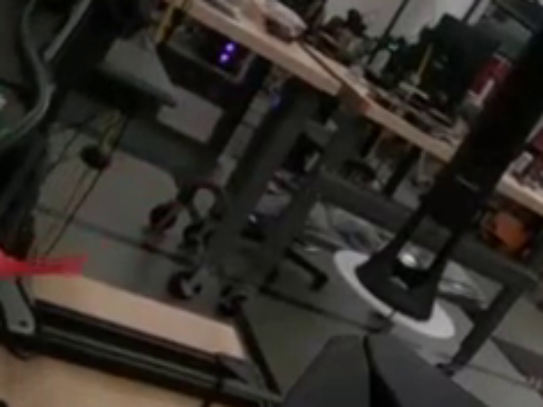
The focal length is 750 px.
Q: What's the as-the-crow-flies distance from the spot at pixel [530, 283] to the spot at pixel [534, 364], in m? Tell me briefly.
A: I'd say 1.12 meters.
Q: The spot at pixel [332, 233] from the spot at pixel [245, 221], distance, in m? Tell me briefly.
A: Around 0.35 meters, point to point.
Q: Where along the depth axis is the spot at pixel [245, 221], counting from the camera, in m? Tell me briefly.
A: Approximately 2.98 meters.
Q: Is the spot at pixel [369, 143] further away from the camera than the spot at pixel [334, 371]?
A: yes
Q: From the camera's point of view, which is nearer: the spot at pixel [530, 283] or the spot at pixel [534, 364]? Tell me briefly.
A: The spot at pixel [530, 283], I think.
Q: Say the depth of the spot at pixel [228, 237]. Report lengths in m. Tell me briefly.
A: Roughly 2.97 meters.
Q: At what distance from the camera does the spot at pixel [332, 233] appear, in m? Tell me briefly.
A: Estimated at 2.96 meters.
